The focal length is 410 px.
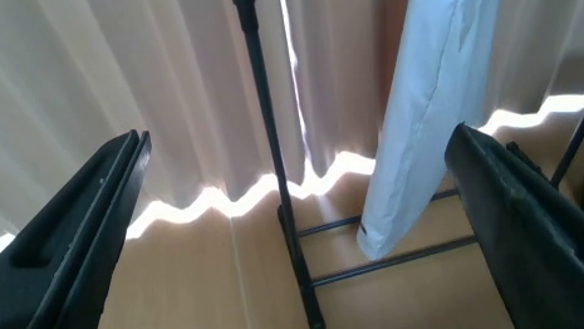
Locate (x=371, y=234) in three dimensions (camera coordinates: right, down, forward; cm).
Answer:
(16.0, 14.3, 86.5)

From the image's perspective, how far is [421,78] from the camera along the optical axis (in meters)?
0.546

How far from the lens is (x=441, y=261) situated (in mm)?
1110

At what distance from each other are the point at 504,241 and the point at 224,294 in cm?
108.3

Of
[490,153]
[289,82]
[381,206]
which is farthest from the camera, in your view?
[289,82]

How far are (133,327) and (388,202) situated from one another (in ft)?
2.587

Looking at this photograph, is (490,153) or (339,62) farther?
(339,62)

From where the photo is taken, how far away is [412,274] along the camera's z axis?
1.098m

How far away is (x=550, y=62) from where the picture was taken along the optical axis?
1.224 m

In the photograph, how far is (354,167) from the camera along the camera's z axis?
51.92 inches

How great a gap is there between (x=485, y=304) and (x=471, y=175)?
1.024 meters

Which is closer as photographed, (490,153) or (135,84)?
(490,153)

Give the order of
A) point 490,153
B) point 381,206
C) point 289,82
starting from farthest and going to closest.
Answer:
1. point 289,82
2. point 381,206
3. point 490,153

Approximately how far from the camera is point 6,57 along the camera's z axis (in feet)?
2.727

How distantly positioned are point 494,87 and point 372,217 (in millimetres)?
693

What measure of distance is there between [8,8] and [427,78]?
801 millimetres

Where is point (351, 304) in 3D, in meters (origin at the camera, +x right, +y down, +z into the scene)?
(0.146, 0.356, 1.063)

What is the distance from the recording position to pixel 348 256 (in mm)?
1144

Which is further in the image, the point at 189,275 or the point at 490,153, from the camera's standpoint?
the point at 189,275

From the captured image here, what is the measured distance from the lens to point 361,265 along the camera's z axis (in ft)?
3.680

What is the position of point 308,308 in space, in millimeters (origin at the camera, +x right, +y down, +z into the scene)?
(37, 360, 1040)

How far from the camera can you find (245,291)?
1123mm

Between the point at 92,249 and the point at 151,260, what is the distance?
1.204 metres
